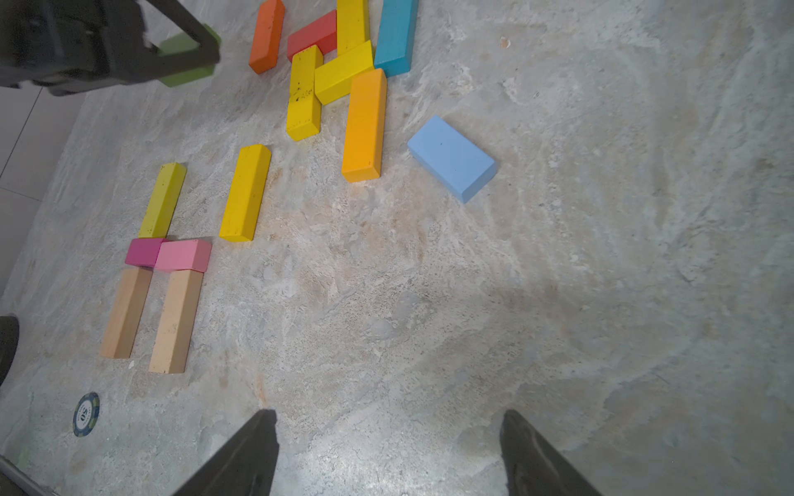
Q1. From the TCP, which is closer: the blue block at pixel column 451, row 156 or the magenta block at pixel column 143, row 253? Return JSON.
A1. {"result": "blue block"}

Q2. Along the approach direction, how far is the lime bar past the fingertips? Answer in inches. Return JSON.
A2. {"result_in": 10.0}

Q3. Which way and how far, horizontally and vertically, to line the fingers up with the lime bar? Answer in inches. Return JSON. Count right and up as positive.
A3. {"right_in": -10.2, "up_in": 0.2}

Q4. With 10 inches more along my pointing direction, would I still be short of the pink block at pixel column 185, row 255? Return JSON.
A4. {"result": false}

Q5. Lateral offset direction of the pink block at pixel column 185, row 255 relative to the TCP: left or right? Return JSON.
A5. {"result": "left"}

